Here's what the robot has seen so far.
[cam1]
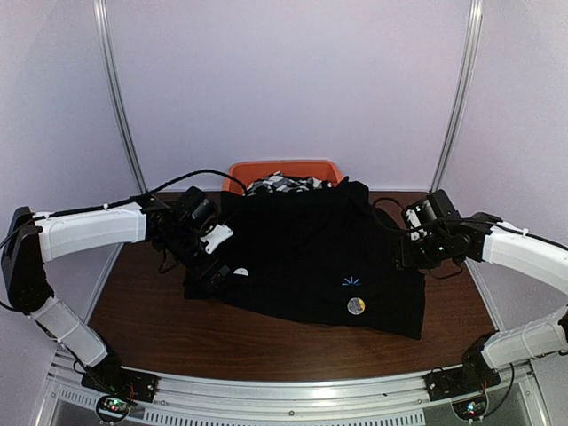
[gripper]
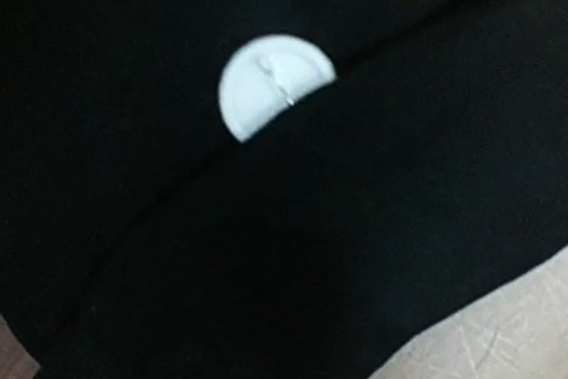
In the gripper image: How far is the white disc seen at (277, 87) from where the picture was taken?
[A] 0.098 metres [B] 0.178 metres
[B]

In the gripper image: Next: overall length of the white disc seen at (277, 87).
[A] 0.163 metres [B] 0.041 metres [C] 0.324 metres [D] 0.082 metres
[B]

